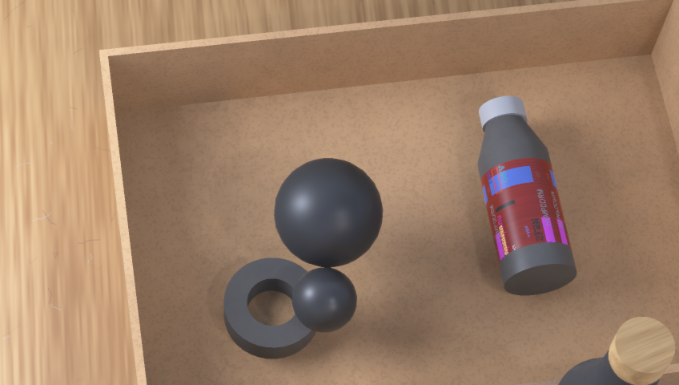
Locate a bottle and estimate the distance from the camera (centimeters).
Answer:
(522, 202), 111.6 centimeters

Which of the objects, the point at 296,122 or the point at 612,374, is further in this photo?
the point at 296,122

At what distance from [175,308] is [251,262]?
0.056m

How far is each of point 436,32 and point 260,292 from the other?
203 millimetres

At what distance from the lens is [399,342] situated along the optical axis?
1118mm

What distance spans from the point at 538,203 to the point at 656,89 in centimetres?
15.4

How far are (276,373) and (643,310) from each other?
0.783ft

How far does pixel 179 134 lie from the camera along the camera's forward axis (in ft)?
3.858

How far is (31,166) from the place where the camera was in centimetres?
116.2

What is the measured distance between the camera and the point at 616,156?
1188mm

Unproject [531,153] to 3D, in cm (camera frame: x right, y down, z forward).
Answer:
(12.2, -2.5, 113.3)

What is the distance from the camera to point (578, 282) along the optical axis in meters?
1.144

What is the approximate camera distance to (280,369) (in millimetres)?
1105

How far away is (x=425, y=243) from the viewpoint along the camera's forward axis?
1.151 metres

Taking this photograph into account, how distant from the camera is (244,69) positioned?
1157 mm

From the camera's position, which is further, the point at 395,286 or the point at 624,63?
the point at 624,63

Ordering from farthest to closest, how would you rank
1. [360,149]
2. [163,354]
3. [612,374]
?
[360,149] → [163,354] → [612,374]

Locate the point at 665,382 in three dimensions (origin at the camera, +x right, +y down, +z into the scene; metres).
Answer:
(0.194, 0.113, 1.057)
